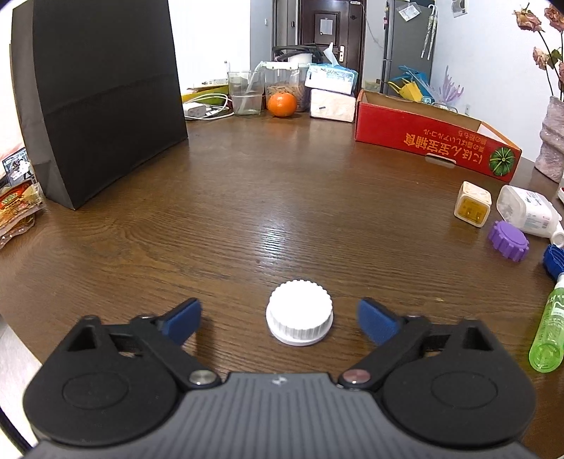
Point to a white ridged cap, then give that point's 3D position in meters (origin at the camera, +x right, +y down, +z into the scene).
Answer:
(300, 316), at (0.011, 0.046, 0.144)

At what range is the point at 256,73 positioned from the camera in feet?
1.626

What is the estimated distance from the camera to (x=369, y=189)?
0.292 meters

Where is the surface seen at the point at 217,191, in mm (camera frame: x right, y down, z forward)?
(-71, -49, 285)

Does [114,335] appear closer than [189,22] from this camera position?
Yes

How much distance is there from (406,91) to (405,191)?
2628mm

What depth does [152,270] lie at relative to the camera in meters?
0.191

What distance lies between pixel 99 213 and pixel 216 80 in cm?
51.4

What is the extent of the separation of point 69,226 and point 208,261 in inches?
7.75

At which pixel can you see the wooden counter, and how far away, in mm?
(247, 212), 253 mm

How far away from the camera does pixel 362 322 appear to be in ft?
0.442

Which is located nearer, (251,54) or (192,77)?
(251,54)

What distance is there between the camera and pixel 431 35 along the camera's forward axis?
194.5 cm

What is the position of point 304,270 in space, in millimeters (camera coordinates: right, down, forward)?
(17, 26, 195)

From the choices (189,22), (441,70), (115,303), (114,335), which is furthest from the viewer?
(189,22)

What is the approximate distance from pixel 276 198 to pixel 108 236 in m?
0.181

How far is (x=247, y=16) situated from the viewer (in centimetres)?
200.1

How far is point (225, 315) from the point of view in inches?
6.41

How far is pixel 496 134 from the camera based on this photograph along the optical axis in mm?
402
